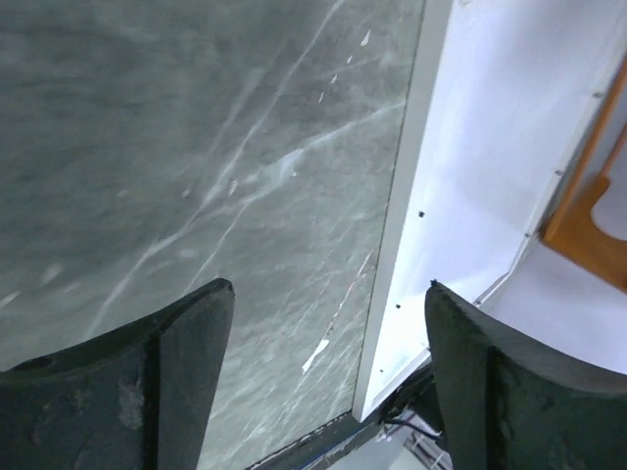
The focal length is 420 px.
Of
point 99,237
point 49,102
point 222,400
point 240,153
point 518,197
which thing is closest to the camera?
point 49,102

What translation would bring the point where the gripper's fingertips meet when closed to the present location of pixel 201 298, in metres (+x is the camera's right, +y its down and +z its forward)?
(-0.036, -0.001, -0.028)

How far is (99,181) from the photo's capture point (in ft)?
0.433

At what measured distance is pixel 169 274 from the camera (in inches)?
6.80

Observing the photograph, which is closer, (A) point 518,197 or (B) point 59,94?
(B) point 59,94

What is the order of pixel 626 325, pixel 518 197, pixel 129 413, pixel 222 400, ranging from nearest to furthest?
1. pixel 129 413
2. pixel 222 400
3. pixel 518 197
4. pixel 626 325

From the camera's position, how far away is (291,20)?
0.477 ft

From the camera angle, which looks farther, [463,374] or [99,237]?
[99,237]

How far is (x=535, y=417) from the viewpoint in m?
0.060

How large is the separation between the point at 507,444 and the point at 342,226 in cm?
17.9

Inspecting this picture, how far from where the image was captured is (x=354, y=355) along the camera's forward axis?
1.245ft

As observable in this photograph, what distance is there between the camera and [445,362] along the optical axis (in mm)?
114

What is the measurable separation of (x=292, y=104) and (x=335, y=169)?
0.050m

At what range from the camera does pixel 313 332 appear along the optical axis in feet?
0.963

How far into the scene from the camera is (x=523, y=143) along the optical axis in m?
0.358

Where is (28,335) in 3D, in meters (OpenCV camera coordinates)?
(-0.094, 0.033, 0.145)

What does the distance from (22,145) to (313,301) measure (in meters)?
0.186

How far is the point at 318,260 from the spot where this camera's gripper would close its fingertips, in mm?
97

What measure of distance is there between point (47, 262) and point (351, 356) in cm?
28.8

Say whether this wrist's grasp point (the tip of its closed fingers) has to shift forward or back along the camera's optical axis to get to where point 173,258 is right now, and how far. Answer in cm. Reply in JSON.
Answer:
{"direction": "forward", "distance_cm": 2.0}

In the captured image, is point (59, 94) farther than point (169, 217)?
No

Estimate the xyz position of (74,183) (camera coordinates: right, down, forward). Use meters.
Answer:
(-0.069, -0.015, 0.127)

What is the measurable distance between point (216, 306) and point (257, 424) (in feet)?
0.729

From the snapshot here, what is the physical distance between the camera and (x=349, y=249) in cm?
26.3

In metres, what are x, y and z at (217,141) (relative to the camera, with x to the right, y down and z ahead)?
(-0.034, -0.033, 0.153)

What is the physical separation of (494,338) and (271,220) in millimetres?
126

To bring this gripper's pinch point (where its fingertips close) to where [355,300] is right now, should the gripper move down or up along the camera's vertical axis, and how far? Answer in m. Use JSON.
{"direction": "down", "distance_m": 0.030}
